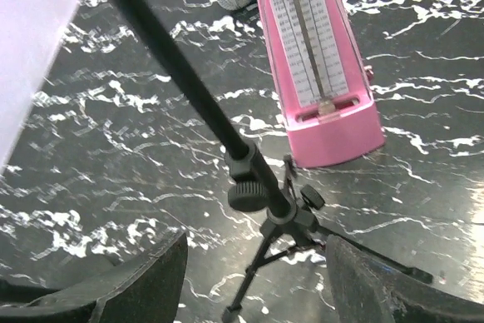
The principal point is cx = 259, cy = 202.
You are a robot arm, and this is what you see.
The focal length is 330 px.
1. Relative to the point where the closed fingertips meet, find the position of the pink metronome along the camera axes x right, y up, z backward. Give the answer in cm.
(5.2, 11.8, -11.2)
